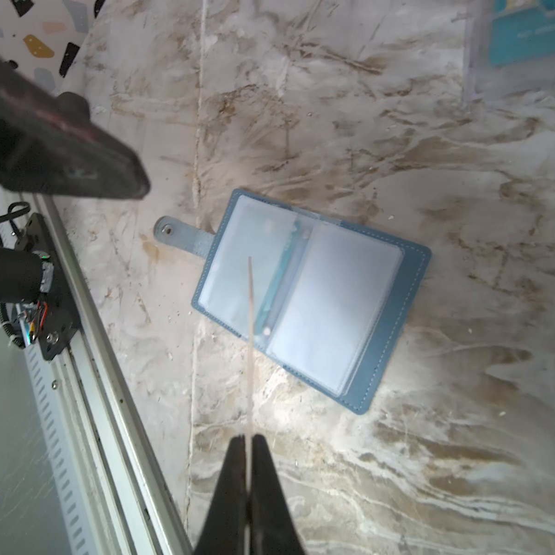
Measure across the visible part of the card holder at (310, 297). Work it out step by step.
Physical size ~ 18.9 cm
Edges: (155, 235), (399, 333)
Size in pixels = sqrt((399 - 155)**2 + (333 - 235)**2) = 263 px
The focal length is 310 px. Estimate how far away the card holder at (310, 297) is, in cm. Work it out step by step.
Distance from the camera = focal length * physical size / size in pixels = 310 * 18.9 / 263 = 22.3 cm
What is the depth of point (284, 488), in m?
0.209
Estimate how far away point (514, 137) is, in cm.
17.2
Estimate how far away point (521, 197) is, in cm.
16.7
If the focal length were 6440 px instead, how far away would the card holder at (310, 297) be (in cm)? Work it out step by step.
Distance from the camera = focal length * physical size / size in pixels = 6440 * 18.9 / 263 = 462.8 cm
